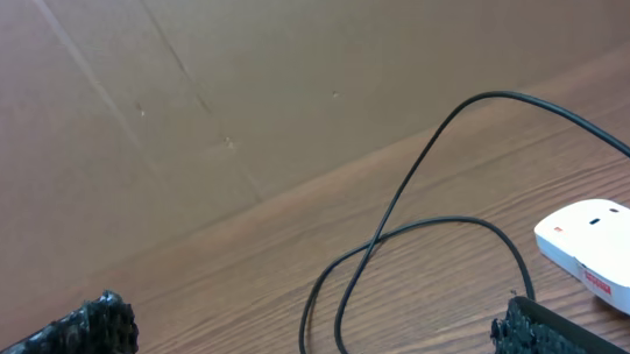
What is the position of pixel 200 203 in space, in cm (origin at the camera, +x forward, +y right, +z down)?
(67.5, -20.3, 4.7)

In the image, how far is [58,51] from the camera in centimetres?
57.5

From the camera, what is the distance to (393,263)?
0.38 m

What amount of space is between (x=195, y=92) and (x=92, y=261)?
0.40 m

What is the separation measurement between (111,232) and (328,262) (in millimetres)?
476

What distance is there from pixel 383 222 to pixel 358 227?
0.05 metres

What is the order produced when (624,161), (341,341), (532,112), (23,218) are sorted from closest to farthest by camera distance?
(341,341), (624,161), (532,112), (23,218)

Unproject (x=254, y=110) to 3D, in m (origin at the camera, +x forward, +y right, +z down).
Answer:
(0.609, -0.097, -0.107)

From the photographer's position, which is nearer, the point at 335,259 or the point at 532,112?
the point at 335,259

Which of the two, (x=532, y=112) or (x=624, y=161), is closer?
(x=624, y=161)

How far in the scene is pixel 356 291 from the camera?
37.0cm

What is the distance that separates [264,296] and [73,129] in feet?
1.46

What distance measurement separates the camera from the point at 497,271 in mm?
313

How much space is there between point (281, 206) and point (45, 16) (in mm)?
445

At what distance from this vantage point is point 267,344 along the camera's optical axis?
36.6 cm

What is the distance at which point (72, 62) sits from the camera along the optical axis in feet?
1.91

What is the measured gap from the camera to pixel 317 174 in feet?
2.14

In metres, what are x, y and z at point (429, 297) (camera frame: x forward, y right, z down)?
(0.324, 0.099, 0.104)

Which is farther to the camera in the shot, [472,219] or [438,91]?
[438,91]

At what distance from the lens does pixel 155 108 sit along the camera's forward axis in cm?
60.9

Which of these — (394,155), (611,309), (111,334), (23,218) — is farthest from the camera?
(23,218)

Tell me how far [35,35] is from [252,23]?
1.064 ft

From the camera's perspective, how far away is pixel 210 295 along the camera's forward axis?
0.48 meters
